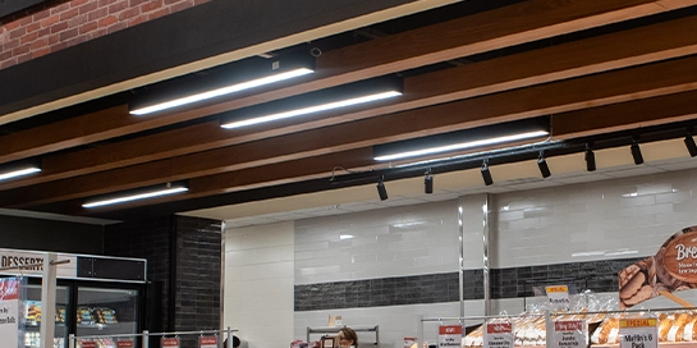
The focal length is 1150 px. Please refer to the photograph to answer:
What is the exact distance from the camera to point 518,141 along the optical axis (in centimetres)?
911

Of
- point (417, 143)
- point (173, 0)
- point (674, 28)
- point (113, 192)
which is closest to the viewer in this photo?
point (674, 28)

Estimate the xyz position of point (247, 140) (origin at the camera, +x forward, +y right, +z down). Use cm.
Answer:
(993, -85, -29)

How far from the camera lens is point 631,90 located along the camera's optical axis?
24.9 ft

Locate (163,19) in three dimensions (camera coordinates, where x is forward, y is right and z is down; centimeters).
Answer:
(764, -120, -101)

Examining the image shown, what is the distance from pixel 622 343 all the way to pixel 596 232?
5.45m

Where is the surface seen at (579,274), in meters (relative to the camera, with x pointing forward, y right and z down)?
(11.57, 2.36, 1.03)

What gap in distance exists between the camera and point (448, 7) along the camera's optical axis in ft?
22.6

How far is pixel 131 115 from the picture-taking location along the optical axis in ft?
29.0

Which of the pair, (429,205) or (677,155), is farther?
(429,205)

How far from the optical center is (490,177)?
34.0 ft

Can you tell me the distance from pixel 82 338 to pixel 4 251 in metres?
1.20

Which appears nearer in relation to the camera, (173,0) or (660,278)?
(173,0)

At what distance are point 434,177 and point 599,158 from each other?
5.91 ft

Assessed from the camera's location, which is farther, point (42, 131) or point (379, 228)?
point (379, 228)

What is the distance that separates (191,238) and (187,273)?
408 mm

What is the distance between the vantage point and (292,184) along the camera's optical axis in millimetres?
12193

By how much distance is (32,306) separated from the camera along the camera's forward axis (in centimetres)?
1295

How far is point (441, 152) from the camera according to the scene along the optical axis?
9.70 m

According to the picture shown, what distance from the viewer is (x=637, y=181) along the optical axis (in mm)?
11163

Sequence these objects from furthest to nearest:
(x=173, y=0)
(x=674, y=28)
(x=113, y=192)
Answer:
(x=113, y=192), (x=173, y=0), (x=674, y=28)

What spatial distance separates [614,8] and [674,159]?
4.64m

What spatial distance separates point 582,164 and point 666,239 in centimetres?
114
